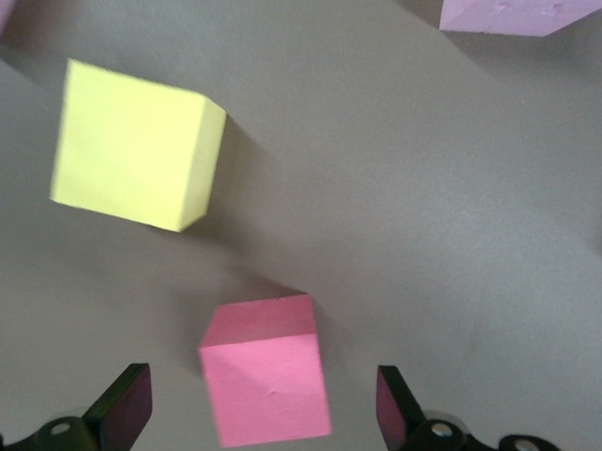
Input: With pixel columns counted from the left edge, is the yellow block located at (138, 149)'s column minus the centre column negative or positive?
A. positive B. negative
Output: B
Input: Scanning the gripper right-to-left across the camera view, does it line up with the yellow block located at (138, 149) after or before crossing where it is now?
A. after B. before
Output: A
